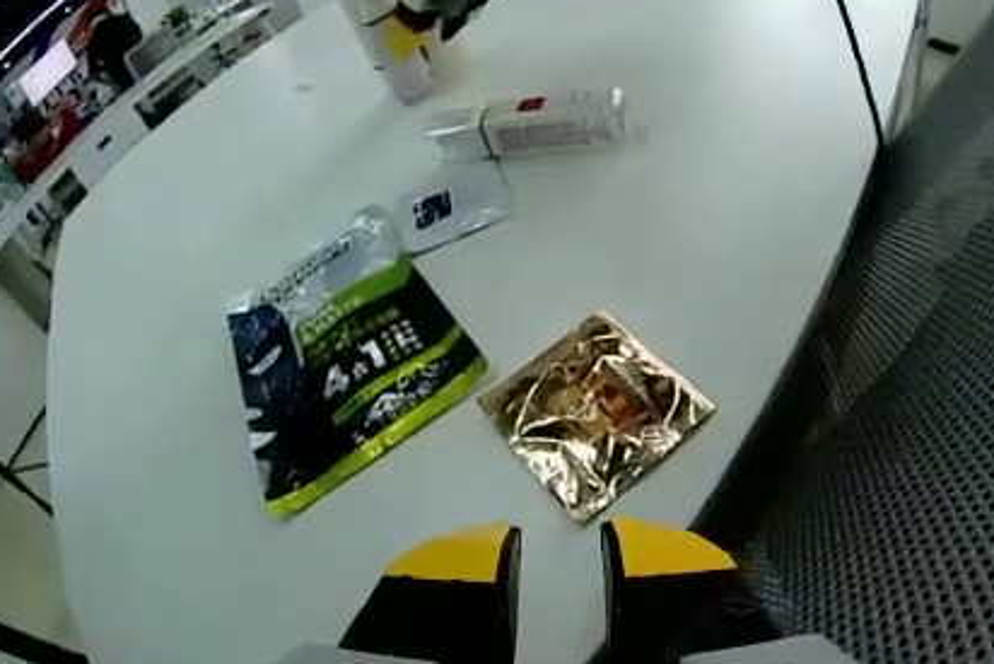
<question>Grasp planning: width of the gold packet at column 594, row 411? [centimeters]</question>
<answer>6.0 centimeters</answer>
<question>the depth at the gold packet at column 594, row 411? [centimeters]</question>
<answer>17.7 centimeters</answer>
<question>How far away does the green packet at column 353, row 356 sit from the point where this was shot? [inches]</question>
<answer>8.6 inches</answer>
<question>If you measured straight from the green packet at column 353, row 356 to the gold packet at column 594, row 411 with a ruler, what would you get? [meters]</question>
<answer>0.114 meters</answer>
